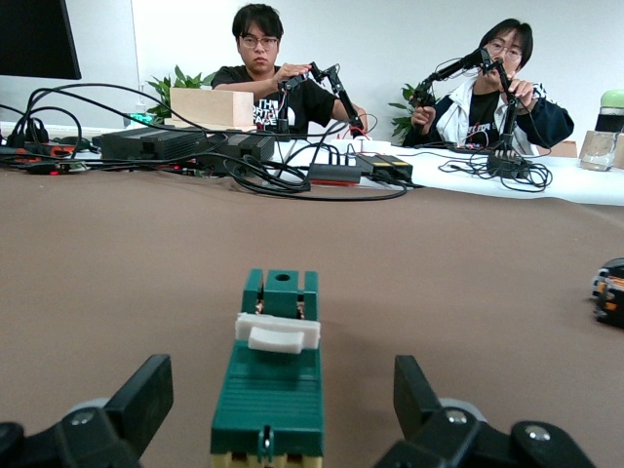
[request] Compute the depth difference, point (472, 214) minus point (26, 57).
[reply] approximately -0.185 m
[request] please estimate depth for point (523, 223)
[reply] approximately 0.512 m
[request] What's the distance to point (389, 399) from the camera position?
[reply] approximately 0.200 m
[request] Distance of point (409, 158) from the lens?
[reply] approximately 1.039 m
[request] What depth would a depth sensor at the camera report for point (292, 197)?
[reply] approximately 0.556 m
